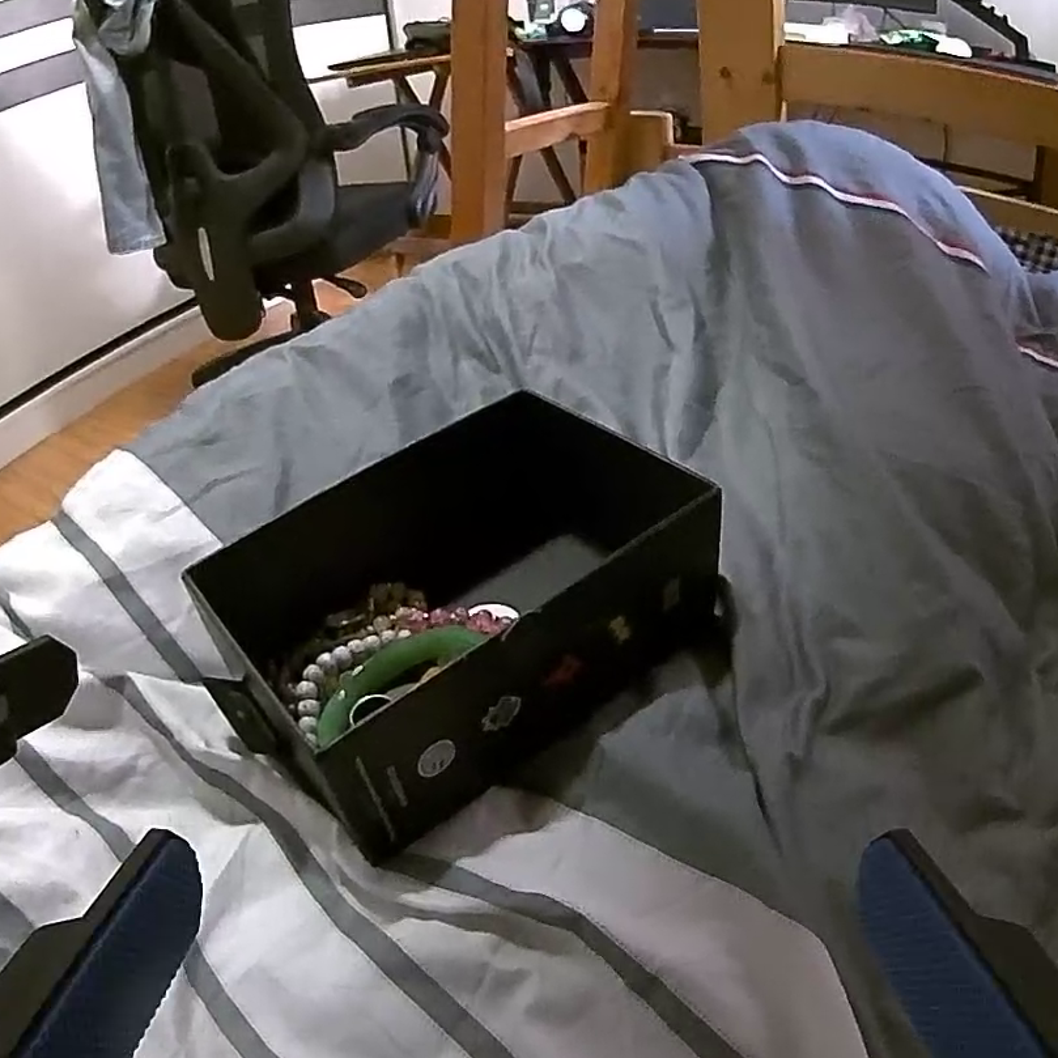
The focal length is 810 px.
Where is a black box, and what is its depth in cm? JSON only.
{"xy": [529, 508], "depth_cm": 38.5}
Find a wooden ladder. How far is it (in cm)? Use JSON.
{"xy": [484, 0], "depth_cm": 56.9}
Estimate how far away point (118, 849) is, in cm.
25.3
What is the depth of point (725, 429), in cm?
40.8
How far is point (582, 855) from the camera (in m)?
0.25
